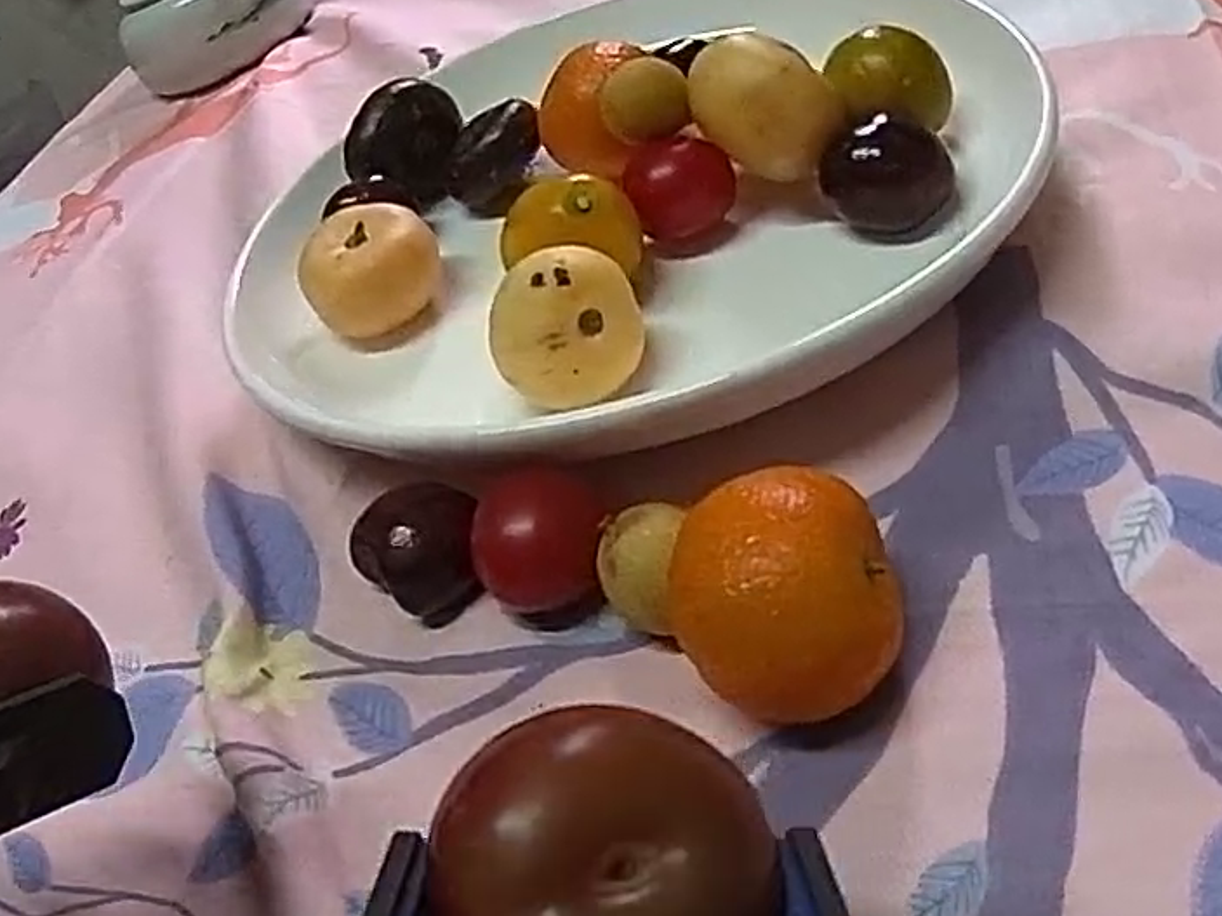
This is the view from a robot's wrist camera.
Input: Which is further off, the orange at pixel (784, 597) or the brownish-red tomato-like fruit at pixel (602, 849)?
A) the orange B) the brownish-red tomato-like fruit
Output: A
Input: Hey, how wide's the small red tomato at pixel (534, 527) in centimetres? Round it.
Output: 3 cm
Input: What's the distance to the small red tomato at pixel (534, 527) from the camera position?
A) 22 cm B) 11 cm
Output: A
